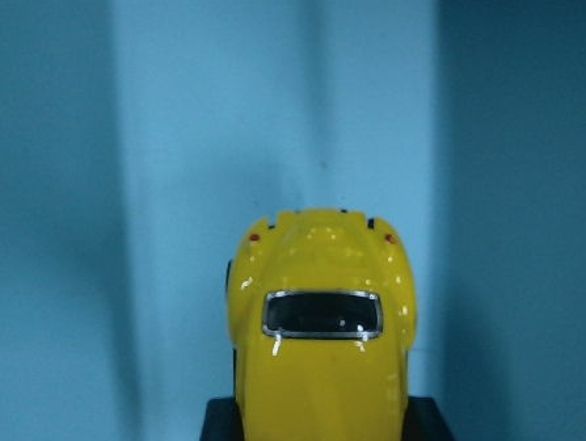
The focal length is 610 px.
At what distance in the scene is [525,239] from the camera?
198mm

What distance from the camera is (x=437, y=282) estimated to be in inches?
7.93

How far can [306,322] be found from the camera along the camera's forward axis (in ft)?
0.467

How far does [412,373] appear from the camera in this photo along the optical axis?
208 mm

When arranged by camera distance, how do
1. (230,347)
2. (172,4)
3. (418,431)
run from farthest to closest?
(230,347)
(172,4)
(418,431)

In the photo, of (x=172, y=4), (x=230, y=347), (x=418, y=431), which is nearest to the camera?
(x=418, y=431)

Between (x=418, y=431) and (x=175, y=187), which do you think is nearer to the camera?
(x=418, y=431)

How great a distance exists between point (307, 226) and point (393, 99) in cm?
5.9

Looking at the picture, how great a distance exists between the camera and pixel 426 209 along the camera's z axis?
19.6 cm

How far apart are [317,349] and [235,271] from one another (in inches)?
1.16

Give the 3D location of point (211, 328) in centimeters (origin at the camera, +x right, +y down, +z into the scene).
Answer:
(-2.7, 3.6, 20.4)

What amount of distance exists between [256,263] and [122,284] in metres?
0.068

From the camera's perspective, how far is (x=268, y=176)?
7.61 inches

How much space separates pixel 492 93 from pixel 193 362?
0.430ft

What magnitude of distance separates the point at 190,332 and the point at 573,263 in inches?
5.05

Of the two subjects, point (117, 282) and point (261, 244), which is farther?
point (117, 282)

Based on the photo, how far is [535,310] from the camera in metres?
0.203

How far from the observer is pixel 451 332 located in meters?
0.205

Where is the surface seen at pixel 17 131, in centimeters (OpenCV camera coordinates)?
(-8.7, -2.8, 18.9)

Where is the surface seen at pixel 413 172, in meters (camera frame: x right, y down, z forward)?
(0.038, -0.015, 0.193)

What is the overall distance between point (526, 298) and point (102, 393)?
147 mm

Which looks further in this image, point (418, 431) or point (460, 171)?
point (460, 171)

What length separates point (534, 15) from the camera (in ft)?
0.600
